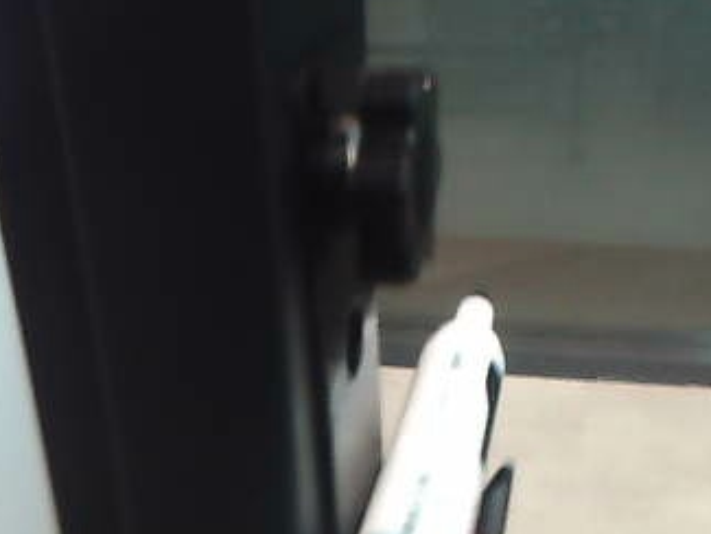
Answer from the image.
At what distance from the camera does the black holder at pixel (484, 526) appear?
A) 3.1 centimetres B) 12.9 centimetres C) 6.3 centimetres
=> B
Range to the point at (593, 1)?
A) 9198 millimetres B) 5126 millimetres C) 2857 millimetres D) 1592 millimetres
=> D
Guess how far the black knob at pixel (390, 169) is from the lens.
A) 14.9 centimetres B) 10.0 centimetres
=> B
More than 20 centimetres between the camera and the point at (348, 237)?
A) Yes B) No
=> B
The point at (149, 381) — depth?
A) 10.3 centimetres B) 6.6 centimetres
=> A
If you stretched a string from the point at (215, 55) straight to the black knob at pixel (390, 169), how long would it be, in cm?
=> 2.1 centimetres
